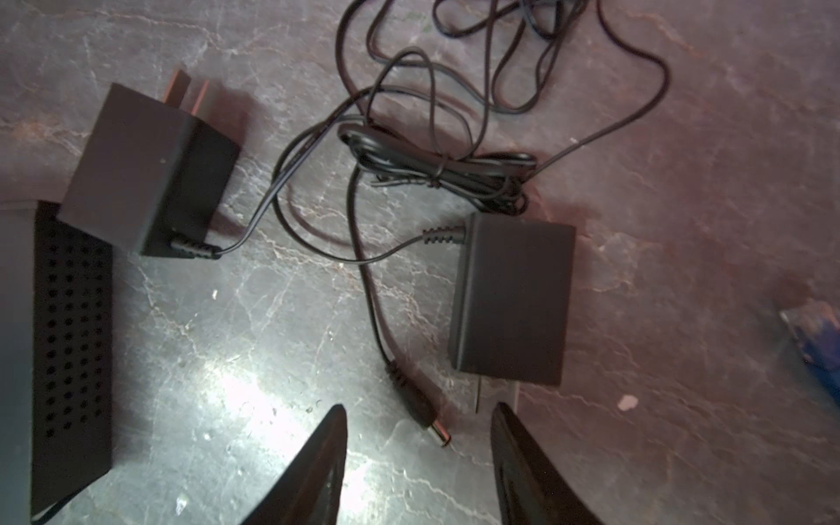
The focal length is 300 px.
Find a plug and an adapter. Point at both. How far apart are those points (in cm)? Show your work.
Plug: pixel (418, 405), depth ~ 11.3 cm
Adapter: pixel (155, 165), depth ~ 10.1 cm
Gap across the image ~ 12.2 cm
Depth gap = 11.3 - 10.1 = 1.2 cm
Straight-line distance = sqrt(gap across the image**2 + depth gap**2) = sqrt(12.2**2 + 1.2**2) = 12.3 cm
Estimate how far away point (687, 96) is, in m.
0.121
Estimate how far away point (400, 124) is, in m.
0.125
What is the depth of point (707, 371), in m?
0.116
